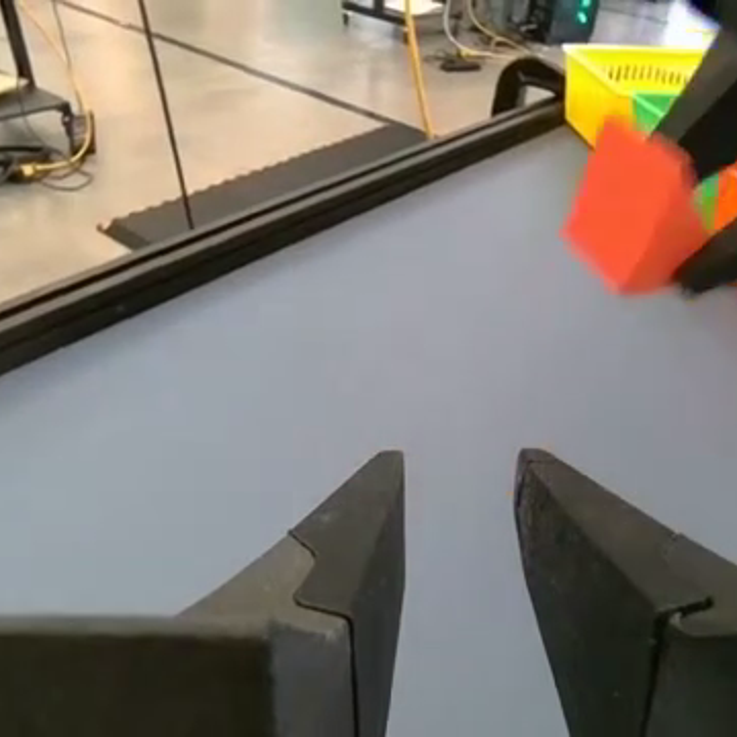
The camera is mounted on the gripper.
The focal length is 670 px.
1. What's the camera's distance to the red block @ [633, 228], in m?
0.173
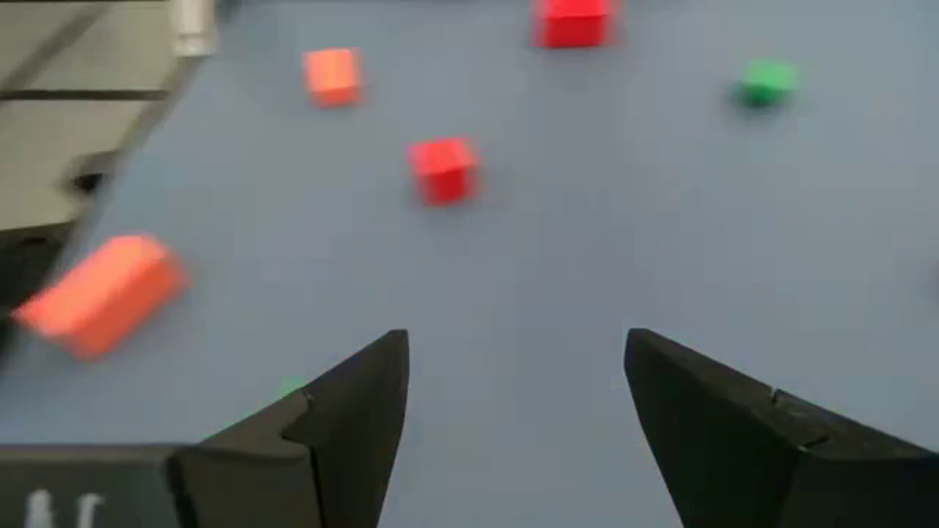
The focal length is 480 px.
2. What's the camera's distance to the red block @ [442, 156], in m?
0.292
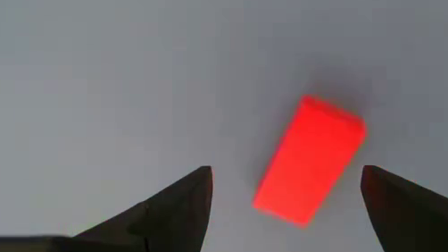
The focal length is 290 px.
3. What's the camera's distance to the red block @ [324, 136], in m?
0.126
